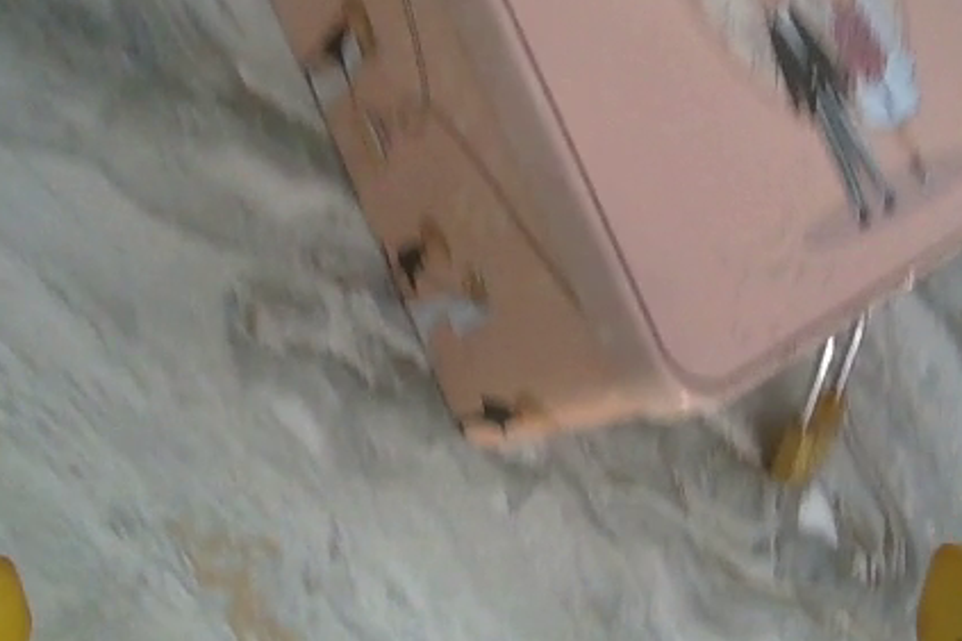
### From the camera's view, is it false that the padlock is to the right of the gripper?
no

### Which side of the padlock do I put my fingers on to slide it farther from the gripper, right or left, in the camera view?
left

